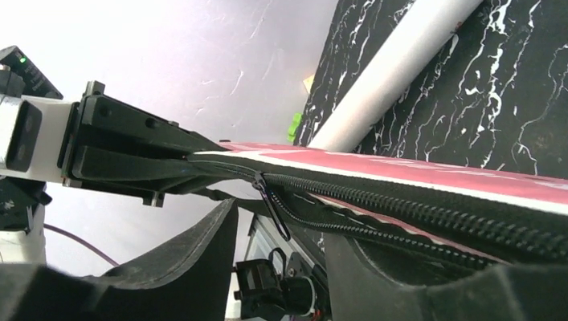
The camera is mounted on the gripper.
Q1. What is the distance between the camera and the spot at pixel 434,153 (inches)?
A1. 17.3 in

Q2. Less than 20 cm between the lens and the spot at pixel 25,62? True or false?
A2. false

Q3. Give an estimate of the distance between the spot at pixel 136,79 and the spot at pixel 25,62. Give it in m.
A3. 0.433 m

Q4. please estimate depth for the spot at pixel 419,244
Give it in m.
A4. 0.086 m

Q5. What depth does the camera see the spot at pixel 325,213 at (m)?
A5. 0.119 m

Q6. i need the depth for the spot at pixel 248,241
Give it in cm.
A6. 89.6 cm

